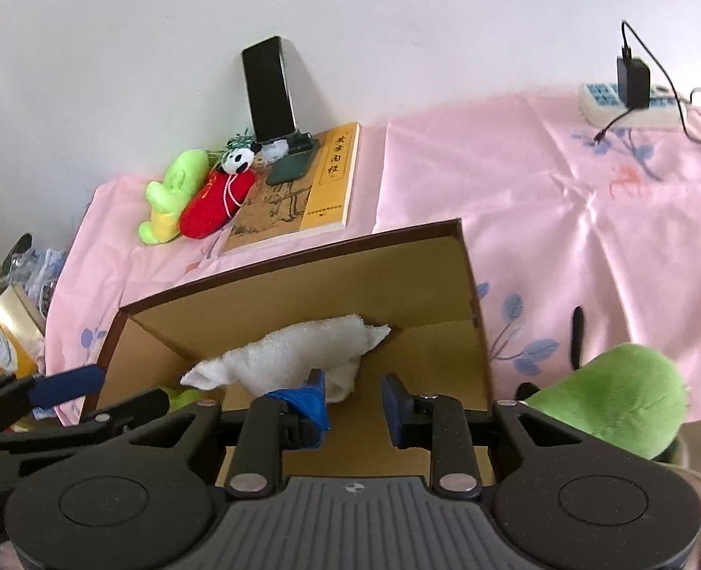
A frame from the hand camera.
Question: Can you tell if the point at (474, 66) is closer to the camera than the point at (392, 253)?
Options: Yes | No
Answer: No

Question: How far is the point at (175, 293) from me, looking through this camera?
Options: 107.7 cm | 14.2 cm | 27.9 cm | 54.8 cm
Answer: 27.9 cm

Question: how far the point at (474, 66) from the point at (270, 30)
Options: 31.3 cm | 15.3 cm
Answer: 31.3 cm

